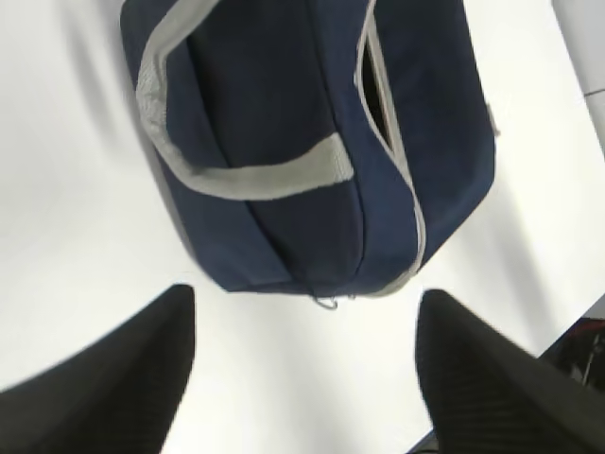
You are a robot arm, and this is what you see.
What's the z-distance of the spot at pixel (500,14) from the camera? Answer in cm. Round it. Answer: 62
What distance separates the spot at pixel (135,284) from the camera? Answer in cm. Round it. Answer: 35
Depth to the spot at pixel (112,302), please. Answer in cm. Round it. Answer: 34
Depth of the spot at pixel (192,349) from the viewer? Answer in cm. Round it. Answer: 12
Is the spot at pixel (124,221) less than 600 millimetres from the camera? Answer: Yes.
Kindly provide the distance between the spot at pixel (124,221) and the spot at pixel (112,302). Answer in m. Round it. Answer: 0.06
